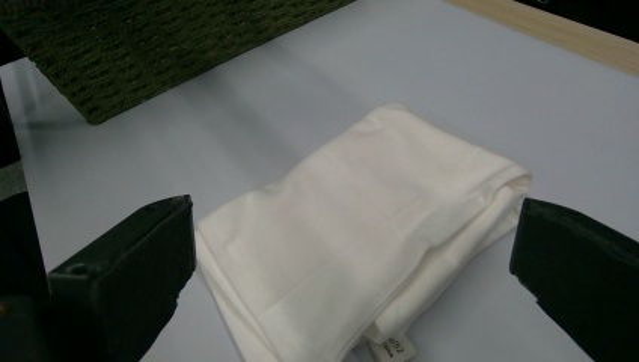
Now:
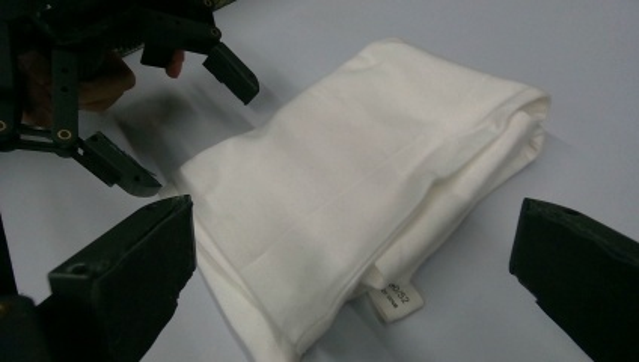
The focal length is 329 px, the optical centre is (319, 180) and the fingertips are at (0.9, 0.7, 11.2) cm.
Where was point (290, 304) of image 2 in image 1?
[301, 352]
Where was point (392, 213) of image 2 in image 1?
[391, 273]
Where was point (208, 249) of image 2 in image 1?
[229, 295]
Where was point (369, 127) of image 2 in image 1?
[374, 189]
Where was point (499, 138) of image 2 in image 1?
[486, 209]
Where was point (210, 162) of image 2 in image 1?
[232, 214]
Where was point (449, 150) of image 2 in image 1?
[443, 216]
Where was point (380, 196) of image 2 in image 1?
[382, 256]
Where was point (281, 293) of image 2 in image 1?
[293, 341]
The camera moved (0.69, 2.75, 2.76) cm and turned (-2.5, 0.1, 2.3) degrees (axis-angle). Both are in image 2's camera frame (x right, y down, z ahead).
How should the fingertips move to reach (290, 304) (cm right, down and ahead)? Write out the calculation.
Match in image 1: (301, 352)
Lens distortion: small
Corrected for the turn = (301, 352) rotated by (2.5, -0.1, -2.3) degrees = (307, 335)
Disparity in y = 335 - 304 = 31 px
Pixels from centre = 335 - 180 = 155 px
Depth = (focal length * move down - pixels from centre * move ahead) / disparity = (329 * 2.75 - 155 * 2.76) / 31 = (904.75 - 427.8) / 31 = 476.95 / 31 = 15.4 cm
Right of the camera = (x - centre x) * depth / focal length = (290 - 319) * 15.4 / 329 = -1.4 cm
Down from the camera = (y - centre y) * depth / focal length = (304 - 180) * 15.4 / 329 = 5.8 cm
From the fingertips = (right, down, depth) - fingertips = (-1.4, 5.8, 15.4) - (0.9, 0.7, 11.2) = (-2.3, 5.1, 4.2) cm
Would closing now pinch that exact spot? no
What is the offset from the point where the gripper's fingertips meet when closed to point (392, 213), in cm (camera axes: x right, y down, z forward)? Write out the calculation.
Match in image 1: (391, 273)
Lens distortion: small
Corrected for the turn = (391, 273) rotated by (2.5, -0.1, -2.3) degrees = (393, 255)
Disparity in y = 255 - 213 = 42 px
Pixels from centre = 255 - 180 = 75 px
Depth = (focal length * move down - pixels from centre * move ahead) / disparity = (329 * 2.75 - 75 * 2.76) / 42 = (904.75 - 207) / 42 = 697.75 / 42 = 16.6 cm
Right of the camera = (x - centre x) * depth / focal length = (392 - 319) * 16.6 / 329 = 3.7 cm
Down from the camera = (y - centre y) * depth / focal length = (213 - 180) * 16.6 / 329 = 1.7 cm
From the fingertips = (right, down, depth) - fingertips = (3.7, 1.7, 16.6) - (0.9, 0.7, 11.2) = (2.8, 1.0, 5.4) cm
Would closing now pinch that exact spot? no
